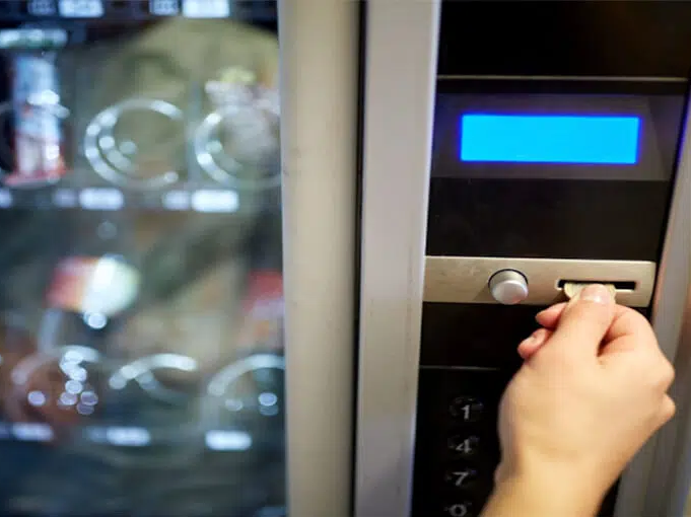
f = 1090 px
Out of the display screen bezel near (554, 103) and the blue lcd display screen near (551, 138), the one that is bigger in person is the display screen bezel.
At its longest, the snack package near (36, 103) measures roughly 13.1 centimetres.
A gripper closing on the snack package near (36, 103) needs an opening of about 3.8 centimetres.
